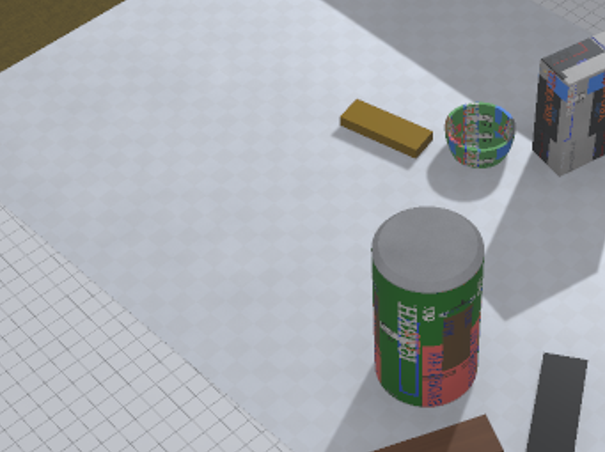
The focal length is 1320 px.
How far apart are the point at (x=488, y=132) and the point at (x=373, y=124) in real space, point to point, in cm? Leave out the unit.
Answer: 9
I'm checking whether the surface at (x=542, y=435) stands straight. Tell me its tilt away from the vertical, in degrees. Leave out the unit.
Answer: 90
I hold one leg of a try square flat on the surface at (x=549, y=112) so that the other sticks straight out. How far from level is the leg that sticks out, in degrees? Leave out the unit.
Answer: 0
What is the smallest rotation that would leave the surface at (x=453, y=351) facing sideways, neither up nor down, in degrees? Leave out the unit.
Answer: 0
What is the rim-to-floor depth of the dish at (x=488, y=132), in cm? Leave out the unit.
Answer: 2
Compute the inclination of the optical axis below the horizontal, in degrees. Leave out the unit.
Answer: 48
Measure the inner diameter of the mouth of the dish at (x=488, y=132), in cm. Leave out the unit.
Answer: 5
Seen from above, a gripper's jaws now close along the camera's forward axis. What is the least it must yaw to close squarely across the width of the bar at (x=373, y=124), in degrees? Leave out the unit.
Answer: 35
